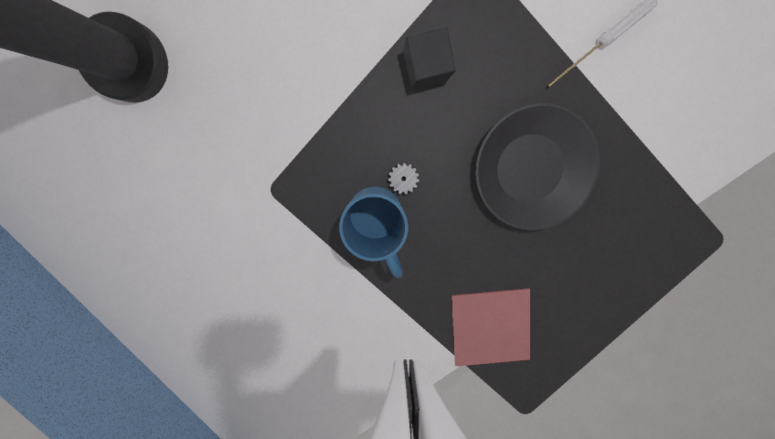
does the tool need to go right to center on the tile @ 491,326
Yes
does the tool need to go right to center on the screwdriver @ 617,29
Yes
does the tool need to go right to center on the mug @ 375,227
No
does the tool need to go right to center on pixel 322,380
No
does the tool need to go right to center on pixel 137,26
No
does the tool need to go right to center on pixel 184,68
No
